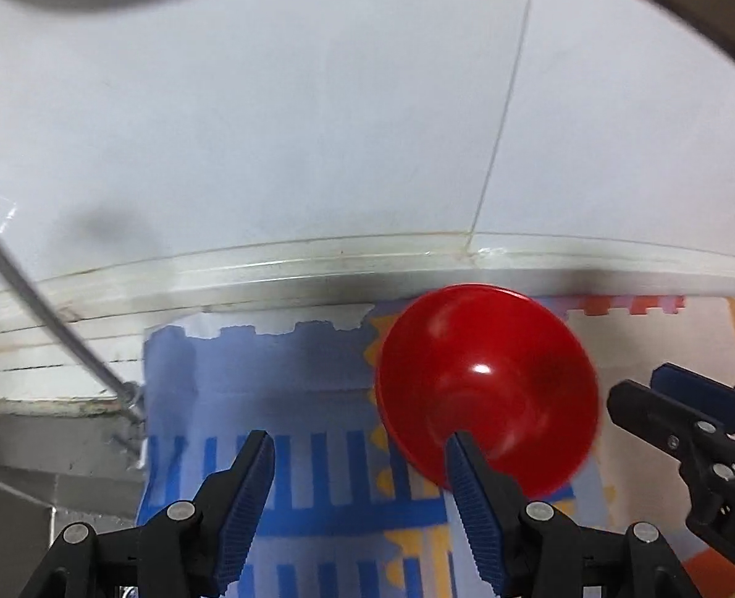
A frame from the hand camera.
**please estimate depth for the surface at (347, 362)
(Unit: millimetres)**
roughly 243mm

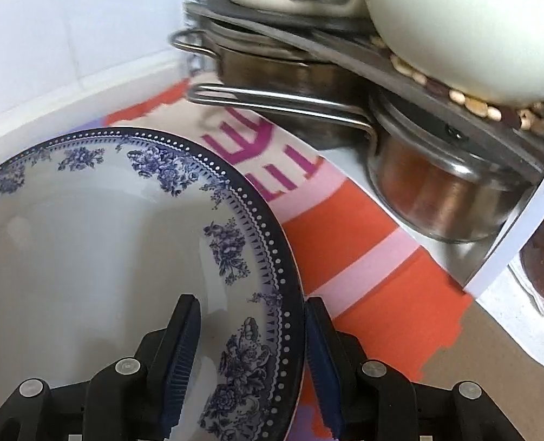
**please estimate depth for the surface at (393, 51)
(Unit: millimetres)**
roughly 189mm

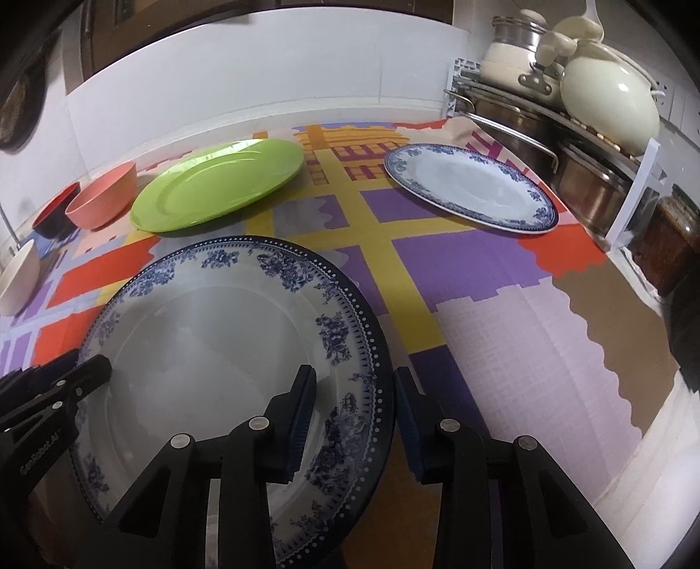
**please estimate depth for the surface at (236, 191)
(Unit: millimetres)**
roughly 253mm

